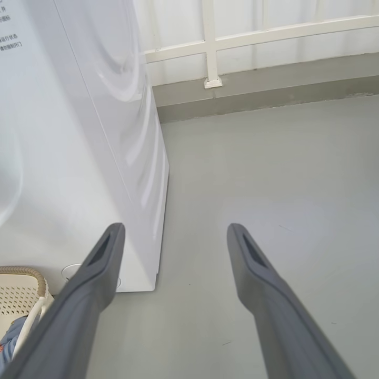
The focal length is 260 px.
point-to-point distance the white railing seen at <210, 48>–the spot at pixel <339, 322>: 37.0 inches
greater camera distance (the white railing seen at <210, 48>, the spot at pixel <296, 342>): The white railing seen at <210, 48>
depth of the spot at pixel <319, 252>: 20.4 inches
dist the spot at pixel <204, 81> to the spot at pixel <319, 252>: 33.9 inches
true distance the spot at pixel <160, 259> to the spot at pixel <54, 106>: 15.5 inches
farther from camera (the spot at pixel <204, 81> vs the spot at pixel <160, 259>): The spot at pixel <204, 81>
camera depth of the spot at pixel <54, 106>: 9.5 inches
the spot at pixel <296, 342> ↔ the spot at pixel <47, 66> distance: 10.2 inches
